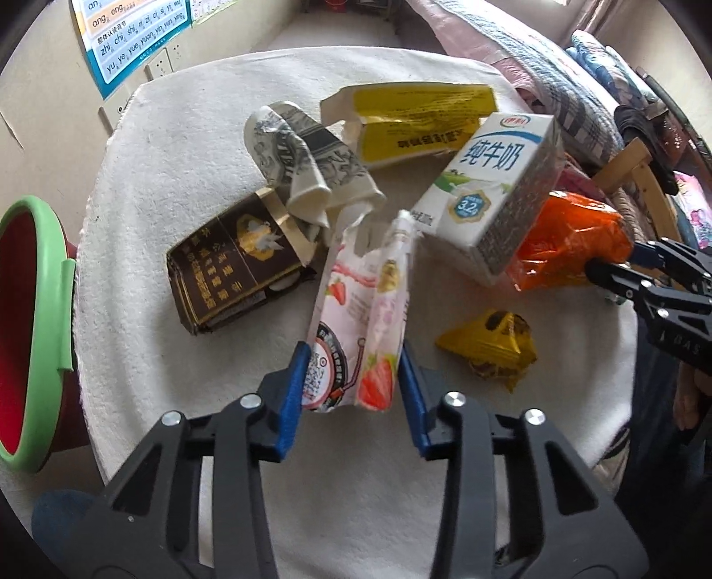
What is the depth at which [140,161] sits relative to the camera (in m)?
0.16

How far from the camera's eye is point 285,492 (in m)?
0.11

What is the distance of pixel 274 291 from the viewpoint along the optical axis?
13.8cm

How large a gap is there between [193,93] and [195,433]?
29.9cm

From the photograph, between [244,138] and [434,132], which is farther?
[434,132]

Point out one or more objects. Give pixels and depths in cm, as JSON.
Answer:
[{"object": "dark cigarette box", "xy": [227, 262], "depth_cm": 12.5}, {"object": "small yellow wrapper", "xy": [490, 347], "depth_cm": 11.8}, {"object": "white-cloth table", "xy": [187, 142], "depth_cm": 17.5}, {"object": "pink strawberry wrapper", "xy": [356, 320], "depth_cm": 11.1}, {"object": "torn yellow box", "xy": [414, 120], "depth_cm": 15.6}, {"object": "milk carton", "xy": [494, 187], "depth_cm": 11.8}]

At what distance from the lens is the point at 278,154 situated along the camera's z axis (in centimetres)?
13.6

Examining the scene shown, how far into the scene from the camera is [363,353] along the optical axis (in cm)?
9.9

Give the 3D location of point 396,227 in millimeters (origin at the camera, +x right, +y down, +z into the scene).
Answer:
(18, -22, 116)

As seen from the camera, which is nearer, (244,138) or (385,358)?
(385,358)

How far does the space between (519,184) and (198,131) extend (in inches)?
9.44

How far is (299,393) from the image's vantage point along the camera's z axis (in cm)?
8.9

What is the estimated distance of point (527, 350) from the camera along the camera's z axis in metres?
0.13

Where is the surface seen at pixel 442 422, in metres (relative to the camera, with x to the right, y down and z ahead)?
(0.026, 0.043, 0.071)

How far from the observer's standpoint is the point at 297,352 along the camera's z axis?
107 millimetres

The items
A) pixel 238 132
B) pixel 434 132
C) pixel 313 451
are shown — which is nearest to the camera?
pixel 313 451

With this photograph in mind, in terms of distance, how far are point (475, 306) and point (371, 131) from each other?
129 mm

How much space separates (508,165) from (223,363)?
0.18 meters
